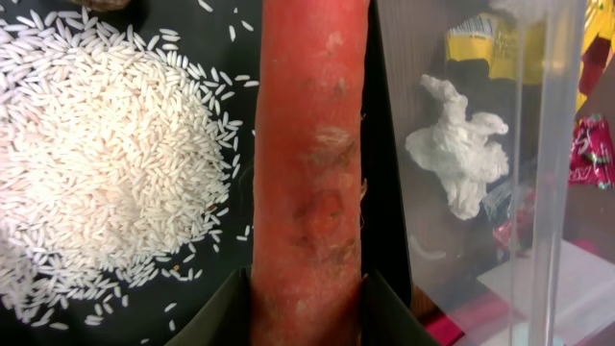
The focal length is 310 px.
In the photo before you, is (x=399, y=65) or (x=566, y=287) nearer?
(x=399, y=65)

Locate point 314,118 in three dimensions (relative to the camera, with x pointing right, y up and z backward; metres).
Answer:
(0.002, 0.013, -0.075)

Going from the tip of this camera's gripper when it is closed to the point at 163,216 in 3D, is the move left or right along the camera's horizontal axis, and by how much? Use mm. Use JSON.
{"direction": "left", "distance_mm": 67}

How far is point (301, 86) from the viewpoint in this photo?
75 mm

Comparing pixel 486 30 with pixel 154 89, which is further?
pixel 486 30

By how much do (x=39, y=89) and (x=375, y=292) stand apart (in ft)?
0.45

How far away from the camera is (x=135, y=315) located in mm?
153

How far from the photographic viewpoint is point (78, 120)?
4.84 inches

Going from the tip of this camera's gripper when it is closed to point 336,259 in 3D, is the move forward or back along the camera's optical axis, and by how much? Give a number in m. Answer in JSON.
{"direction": "back", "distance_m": 0.018}

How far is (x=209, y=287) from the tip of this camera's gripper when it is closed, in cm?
9.1

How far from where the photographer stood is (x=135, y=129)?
0.13 metres

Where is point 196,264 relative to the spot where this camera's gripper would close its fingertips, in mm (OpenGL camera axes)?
(-56, -13, -63)

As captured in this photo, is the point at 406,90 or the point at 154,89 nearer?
the point at 154,89

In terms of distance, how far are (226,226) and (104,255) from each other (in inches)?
2.17

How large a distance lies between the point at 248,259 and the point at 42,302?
9.2 centimetres

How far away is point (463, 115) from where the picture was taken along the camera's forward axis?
0.17 m

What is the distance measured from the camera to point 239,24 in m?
0.14

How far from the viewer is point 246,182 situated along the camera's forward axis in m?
0.16

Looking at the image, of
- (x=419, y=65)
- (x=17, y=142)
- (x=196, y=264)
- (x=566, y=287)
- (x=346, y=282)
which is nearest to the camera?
(x=346, y=282)

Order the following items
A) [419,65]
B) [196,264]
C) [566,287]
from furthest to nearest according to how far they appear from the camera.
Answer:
[566,287], [419,65], [196,264]

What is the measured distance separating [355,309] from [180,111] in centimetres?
10.8

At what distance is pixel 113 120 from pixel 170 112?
0.073 feet

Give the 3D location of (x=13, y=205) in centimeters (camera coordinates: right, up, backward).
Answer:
(-11.7, -1.3, -12.3)

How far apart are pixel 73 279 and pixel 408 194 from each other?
0.18 m

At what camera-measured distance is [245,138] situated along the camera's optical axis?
5.96 inches

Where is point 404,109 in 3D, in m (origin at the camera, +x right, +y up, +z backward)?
(0.056, 0.038, -0.182)

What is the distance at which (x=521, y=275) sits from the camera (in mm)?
217
